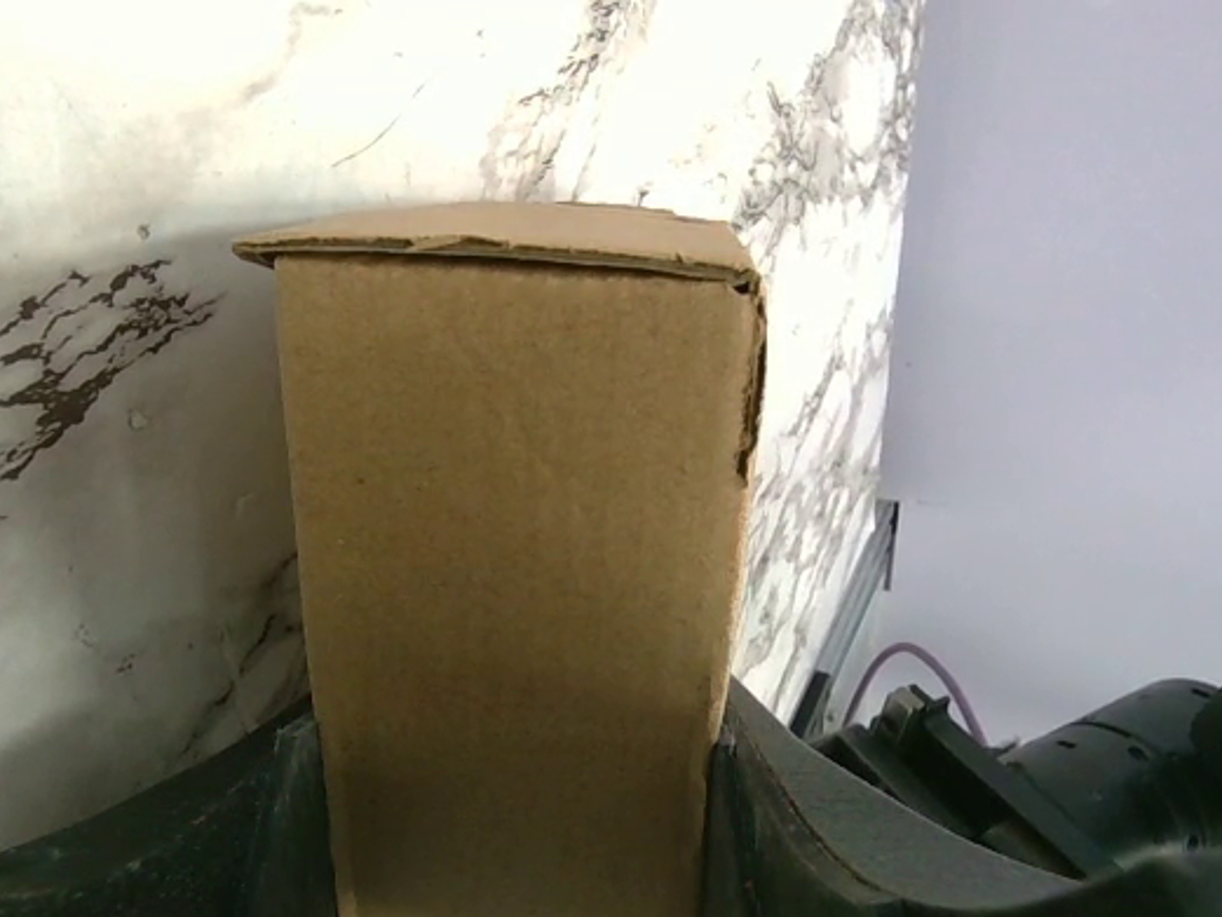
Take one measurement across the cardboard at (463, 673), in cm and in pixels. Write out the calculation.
True span ≈ 5.0 cm
Endpoints: (313, 687), (728, 649)
Apparent span = √((728 − 313)² + (687 − 649)²) = 417 px
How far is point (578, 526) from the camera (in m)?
0.102
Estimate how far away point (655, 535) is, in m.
0.102
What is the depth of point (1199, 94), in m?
0.525
